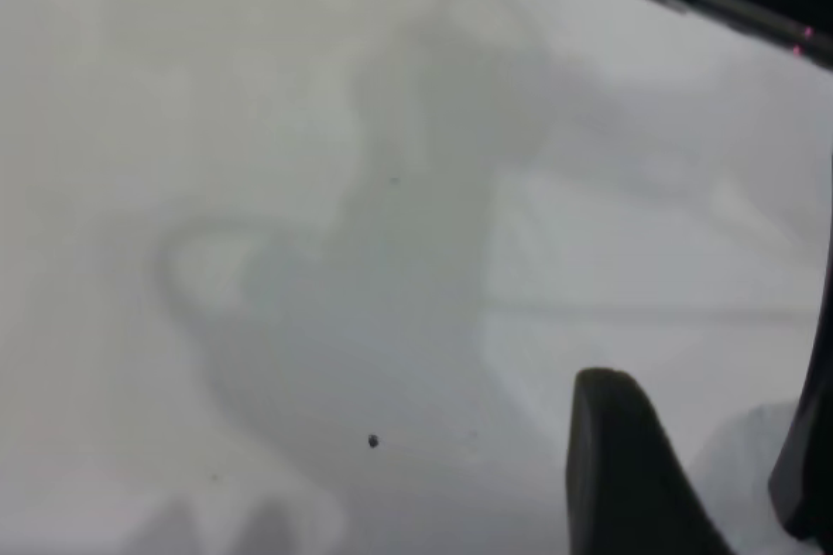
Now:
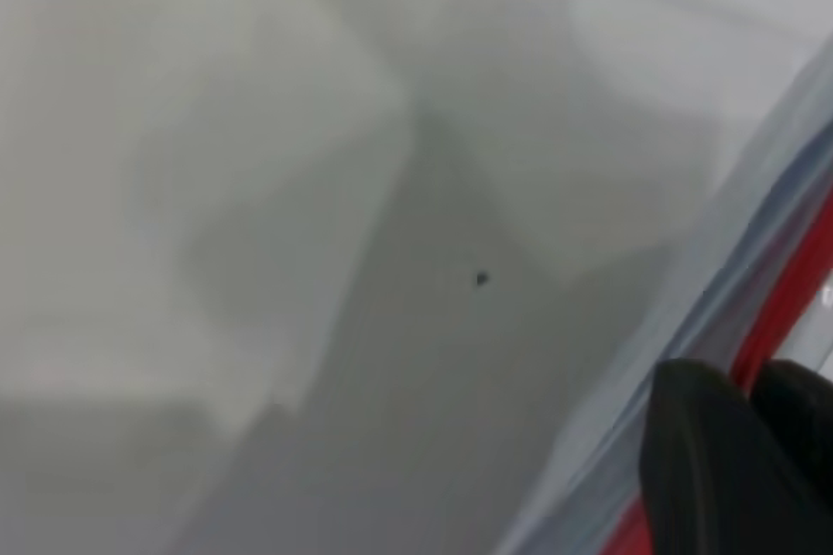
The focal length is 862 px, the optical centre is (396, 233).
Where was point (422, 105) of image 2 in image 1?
[306, 296]
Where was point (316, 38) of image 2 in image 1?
[206, 242]
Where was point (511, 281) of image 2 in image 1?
[393, 460]
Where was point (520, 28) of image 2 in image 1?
[397, 220]
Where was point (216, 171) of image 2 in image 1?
[105, 375]
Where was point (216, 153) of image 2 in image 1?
[106, 357]
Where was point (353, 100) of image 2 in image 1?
[240, 297]
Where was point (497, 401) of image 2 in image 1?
out of view
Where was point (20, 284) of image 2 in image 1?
out of view
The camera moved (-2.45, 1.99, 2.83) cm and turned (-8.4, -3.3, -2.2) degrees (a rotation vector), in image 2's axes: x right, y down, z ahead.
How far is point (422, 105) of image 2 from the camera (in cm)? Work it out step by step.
Same point in image 1: (306, 296)
Lens distortion: small
With the camera's turn undone = (306, 296) rotated by (8.4, 3.3, 2.2) degrees = (356, 167)
Parallax in x = 356 - 422 = -66 px
Pixels from centre = 356 - 396 = -40 px
Depth = (focal length * move right - pixels from centre * move ahead) / parallax = (862 * (-2.45) - (-40) * 2.83) / (-66) = (-2111.9 - (-113.2)) / (-66) = -1998.7 / (-66) = 30.3 cm
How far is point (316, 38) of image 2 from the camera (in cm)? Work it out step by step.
Same point in image 1: (206, 242)
Lens distortion: small
With the camera's turn undone = (206, 242) rotated by (8.4, 3.3, 2.2) degrees = (258, 109)
Parallax in y = 109 - 38 = 71 px
Pixels from centre = 109 - 233 = -124 px
Depth = (focal length * move down - pixels from centre * move ahead) / parallax = (862 * 1.99 - (-124) * 2.83) / 71 = (1715.38 - (-350.92)) / 71 = 2066.3 / 71 = 29.1 cm
